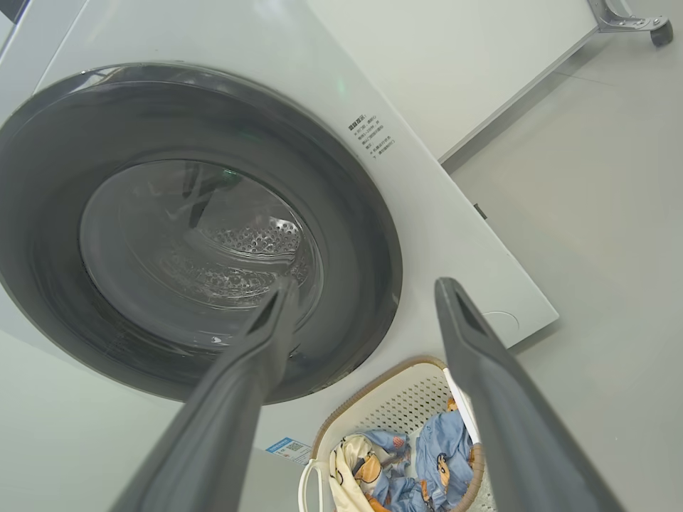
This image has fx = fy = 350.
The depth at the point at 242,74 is 33.8 cm.
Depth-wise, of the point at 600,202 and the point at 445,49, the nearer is the point at 600,202.
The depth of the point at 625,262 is 52.2 cm.
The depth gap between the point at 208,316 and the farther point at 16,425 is 37.0 cm.
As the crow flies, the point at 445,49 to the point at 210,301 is 82.5 cm.
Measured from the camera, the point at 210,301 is 51.6 cm away.
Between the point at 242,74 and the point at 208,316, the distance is 33.7 cm.
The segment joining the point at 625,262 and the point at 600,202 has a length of 15.7 cm.
